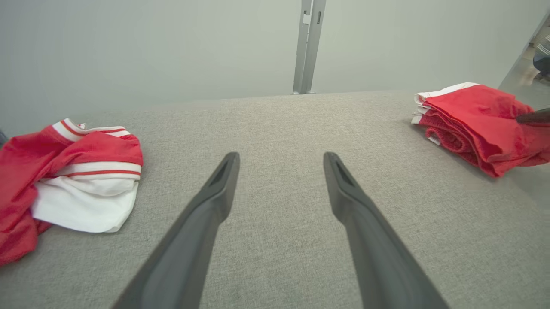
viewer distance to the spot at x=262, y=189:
24.6 cm
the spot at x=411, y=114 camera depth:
41.4 cm
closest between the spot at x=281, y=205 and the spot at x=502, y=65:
the spot at x=281, y=205
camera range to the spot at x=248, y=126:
34.5 cm
